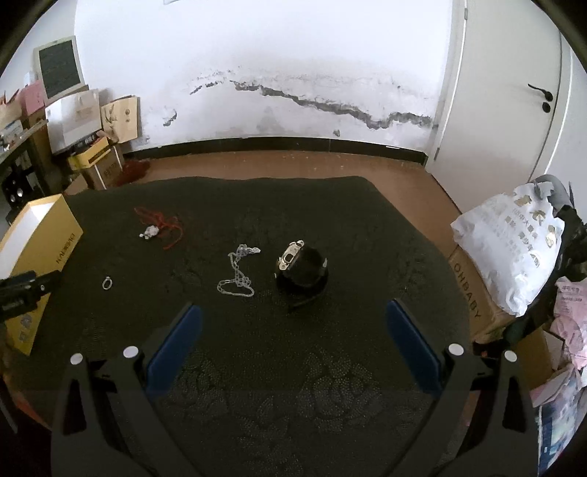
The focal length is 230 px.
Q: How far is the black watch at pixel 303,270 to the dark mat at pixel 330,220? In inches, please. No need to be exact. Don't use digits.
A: five inches
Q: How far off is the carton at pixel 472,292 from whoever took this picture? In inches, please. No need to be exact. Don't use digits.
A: twenty-four inches
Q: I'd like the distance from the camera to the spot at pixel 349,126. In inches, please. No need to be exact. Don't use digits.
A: fifty-six inches
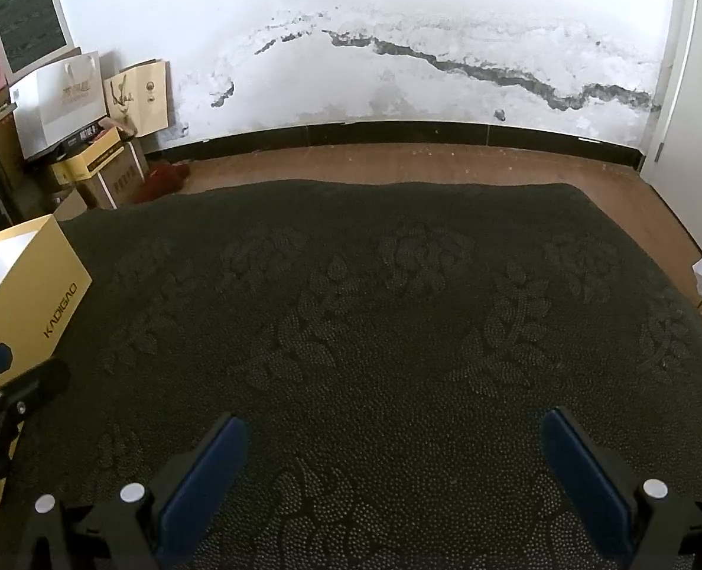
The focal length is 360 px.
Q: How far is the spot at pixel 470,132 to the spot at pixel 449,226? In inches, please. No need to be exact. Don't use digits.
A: fifty-one inches
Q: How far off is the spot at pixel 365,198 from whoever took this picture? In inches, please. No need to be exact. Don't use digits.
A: sixteen inches
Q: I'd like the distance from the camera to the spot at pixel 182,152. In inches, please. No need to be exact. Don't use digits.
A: sixty-five inches
